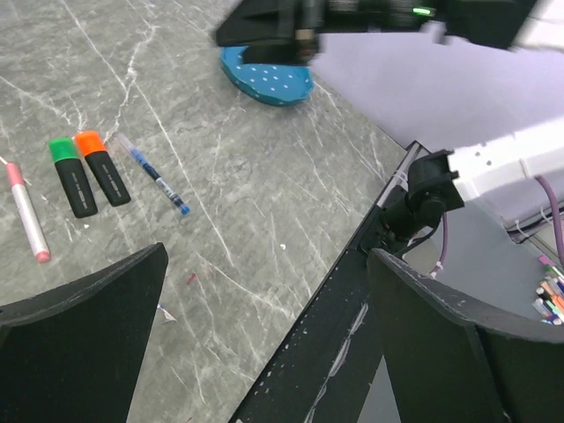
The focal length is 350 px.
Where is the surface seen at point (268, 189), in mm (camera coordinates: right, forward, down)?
(-19, 526, -36)

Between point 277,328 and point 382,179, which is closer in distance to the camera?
point 277,328

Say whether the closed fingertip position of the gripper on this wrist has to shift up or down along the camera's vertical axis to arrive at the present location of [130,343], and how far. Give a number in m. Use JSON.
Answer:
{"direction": "down", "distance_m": 0.026}

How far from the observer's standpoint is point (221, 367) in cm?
36.6

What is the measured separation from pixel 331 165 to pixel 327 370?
1.144 ft

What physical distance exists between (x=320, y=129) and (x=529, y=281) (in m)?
0.517

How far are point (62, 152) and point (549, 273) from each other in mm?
910

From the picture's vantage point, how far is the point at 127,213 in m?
0.412

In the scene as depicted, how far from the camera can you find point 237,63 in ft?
2.138

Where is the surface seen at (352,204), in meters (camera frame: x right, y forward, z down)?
(0.121, 0.590, -0.017)

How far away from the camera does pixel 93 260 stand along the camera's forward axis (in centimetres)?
36.8

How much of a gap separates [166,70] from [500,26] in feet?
1.555

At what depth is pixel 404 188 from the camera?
678 millimetres

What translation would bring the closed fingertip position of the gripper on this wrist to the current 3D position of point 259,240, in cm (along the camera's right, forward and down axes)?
(-2.3, 32.3, 1.8)

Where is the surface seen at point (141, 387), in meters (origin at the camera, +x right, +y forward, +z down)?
(-0.133, 0.327, 0.166)

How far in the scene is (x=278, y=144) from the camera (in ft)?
1.936

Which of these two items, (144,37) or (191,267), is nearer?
(191,267)

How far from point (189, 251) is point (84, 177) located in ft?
0.492

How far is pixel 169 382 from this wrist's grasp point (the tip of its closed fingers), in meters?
0.263

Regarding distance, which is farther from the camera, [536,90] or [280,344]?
[536,90]

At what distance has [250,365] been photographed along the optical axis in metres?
0.380

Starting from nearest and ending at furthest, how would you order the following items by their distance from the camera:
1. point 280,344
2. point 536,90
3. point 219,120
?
point 280,344, point 219,120, point 536,90

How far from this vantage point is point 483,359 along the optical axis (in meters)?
0.064

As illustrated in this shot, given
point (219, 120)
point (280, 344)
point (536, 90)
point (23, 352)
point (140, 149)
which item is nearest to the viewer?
point (23, 352)

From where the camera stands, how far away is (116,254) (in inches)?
15.03

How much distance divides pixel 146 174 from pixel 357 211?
0.336m

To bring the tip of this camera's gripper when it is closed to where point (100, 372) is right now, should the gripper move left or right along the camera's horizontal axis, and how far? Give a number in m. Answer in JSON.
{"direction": "left", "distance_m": 0.045}
